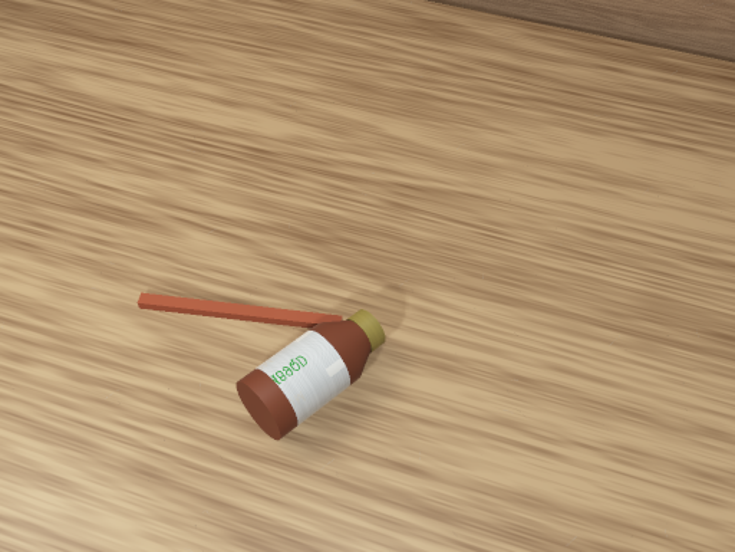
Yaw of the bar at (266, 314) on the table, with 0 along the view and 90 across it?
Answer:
Approximately 81°.
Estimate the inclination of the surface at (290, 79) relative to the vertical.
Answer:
Approximately 90°.
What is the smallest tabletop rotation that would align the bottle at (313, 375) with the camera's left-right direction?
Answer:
Approximately 42°.
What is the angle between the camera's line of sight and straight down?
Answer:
Approximately 39°.
